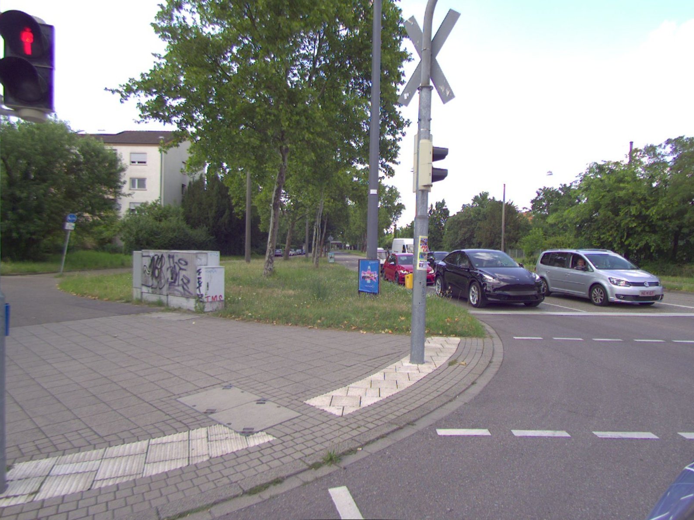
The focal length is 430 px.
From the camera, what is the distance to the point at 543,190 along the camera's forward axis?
72.8 metres

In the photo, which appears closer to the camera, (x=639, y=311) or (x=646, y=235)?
(x=639, y=311)

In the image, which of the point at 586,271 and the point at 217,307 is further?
the point at 586,271

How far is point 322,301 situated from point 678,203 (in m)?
29.4

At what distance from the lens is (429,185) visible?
567 centimetres

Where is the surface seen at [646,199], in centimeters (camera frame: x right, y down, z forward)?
(2102, -406, 2988)

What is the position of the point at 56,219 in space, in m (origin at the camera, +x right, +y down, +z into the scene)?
(-16.73, -2.25, 25.04)

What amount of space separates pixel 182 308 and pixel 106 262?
65.7 ft

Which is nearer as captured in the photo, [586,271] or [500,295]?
[500,295]

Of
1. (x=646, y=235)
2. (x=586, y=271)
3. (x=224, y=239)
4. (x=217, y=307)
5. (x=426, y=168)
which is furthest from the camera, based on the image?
(x=224, y=239)

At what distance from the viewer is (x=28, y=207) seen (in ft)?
79.4

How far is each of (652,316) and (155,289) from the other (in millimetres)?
12278

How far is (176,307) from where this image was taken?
10.8 metres

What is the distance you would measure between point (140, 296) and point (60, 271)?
11195 millimetres

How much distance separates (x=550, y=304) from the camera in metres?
12.3

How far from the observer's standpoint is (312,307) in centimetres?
1093

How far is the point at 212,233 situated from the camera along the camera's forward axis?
49.7 metres

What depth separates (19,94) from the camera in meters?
2.71

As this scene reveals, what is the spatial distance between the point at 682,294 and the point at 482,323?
11512mm

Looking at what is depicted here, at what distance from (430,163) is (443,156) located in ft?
1.31

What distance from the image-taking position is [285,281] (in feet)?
56.1

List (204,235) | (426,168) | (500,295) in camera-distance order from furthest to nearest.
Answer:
1. (204,235)
2. (500,295)
3. (426,168)

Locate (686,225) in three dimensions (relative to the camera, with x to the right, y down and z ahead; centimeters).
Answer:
(2478, -246, 3105)
